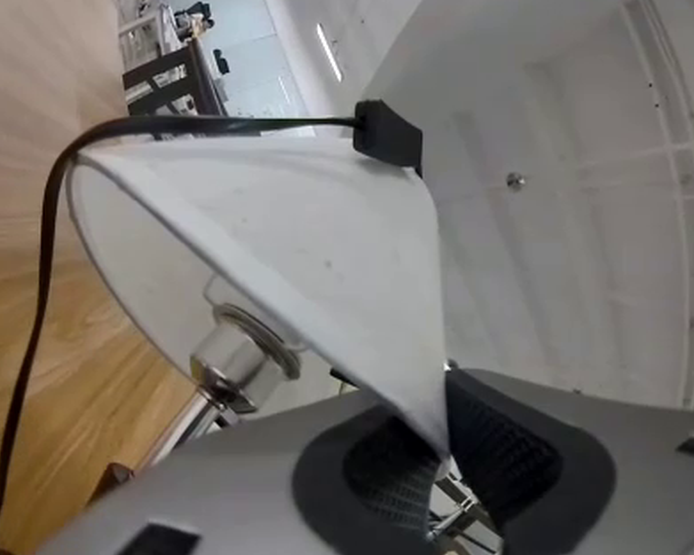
Give me the range from the camera to point (449, 59). Round it. Say it as you would aloud.

one hundred forty-two centimetres

Estimate the camera's range to point (520, 300). Round it. Say it as you would aloud.

three hundred sixty centimetres

Tell me which of point (449, 50) and point (487, 179) sits nearer to the lens.

point (449, 50)

Is point (622, 318) or point (632, 66) the nearer one?

point (632, 66)

Work out how far point (494, 164) is from the camera's viewpoint. Round it. Say it as you would aloud.

two hundred sixty-four centimetres

